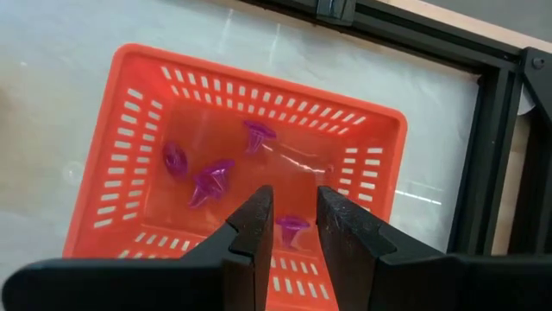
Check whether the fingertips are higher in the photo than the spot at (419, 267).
Yes.
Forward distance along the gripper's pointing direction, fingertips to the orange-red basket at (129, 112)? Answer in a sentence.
The orange-red basket at (129, 112) is 5.1 centimetres ahead.
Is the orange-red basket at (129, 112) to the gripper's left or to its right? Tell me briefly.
Left.
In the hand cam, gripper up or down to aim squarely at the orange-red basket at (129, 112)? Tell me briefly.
Up, as the camera sees it.
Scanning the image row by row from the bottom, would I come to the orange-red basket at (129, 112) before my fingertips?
No.
